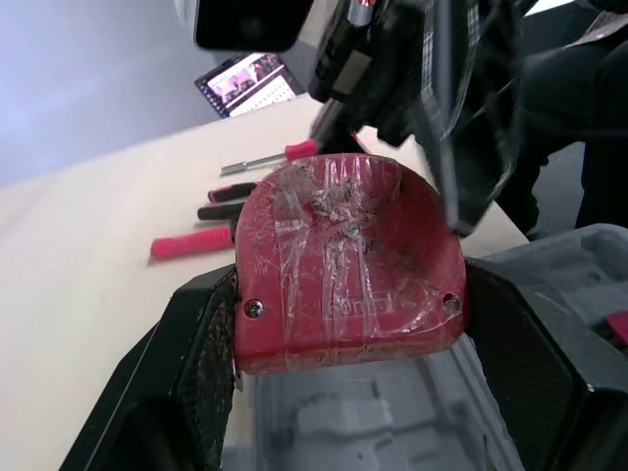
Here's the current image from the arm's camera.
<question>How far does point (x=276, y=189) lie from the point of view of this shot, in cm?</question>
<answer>The depth is 10.3 centimetres.</answer>
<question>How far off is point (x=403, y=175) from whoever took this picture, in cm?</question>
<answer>Maybe 10.6 centimetres.</answer>
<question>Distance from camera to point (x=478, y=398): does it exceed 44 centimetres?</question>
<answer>nope</answer>
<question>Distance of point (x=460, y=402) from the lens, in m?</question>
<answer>Estimated at 0.186 metres.</answer>
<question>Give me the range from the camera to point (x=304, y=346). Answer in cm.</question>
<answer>I'd say 8.2 centimetres.</answer>
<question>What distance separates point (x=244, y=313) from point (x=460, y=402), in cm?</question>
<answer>Straight line: 14.6 centimetres.</answer>
